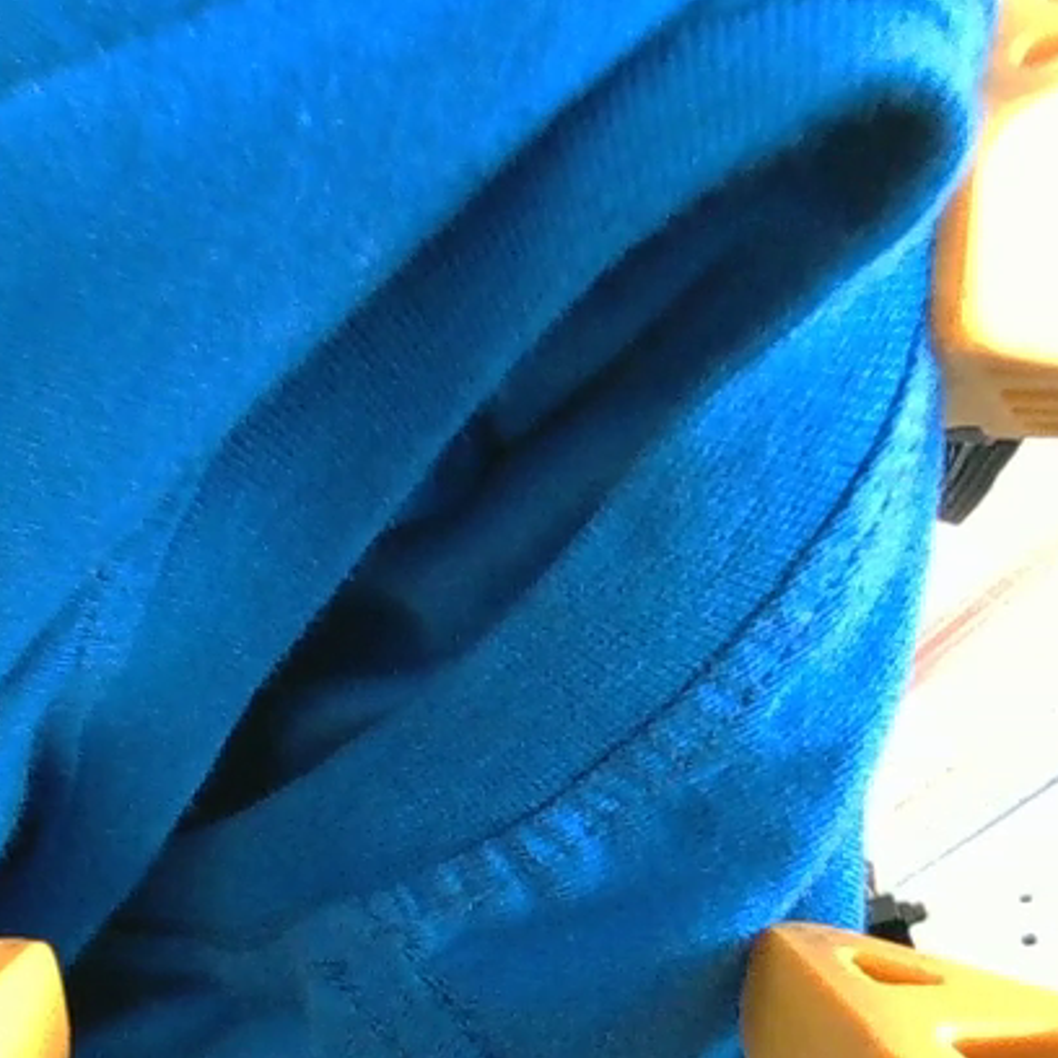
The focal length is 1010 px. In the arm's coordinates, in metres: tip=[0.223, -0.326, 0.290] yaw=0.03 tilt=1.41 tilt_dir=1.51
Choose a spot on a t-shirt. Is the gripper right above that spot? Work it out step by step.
T-shirt: at (579, 846)
Going straight down, the gripper lands at: (395, 974)
Offset right in the picture ≈ 0.003 m
Offset up in the picture ≈ 0.000 m
Picture right, in the arm's axes = (cos(yaw), sin(yaw)) = (cos(0.03), sin(0.03)) = (1.000, 0.030)
Picture up, in the arm's axes = (-sin(yaw), cos(yaw)) = (-0.030, 1.000)
Move = offset right × picture right + offset up × picture up = 0.003 × (1.000, 0.030) + 0.000 × (-0.030, 1.000) = (0.003, 0.000) m
Target = tip + move = (0.223, -0.326) + (0.003, 0.000) = (0.226, -0.326) m
Distance to move = √(0.003² + 0.000²) = 0.003 m
Lined up (within 0.02 m)? 0.003 < 0.02, so yes
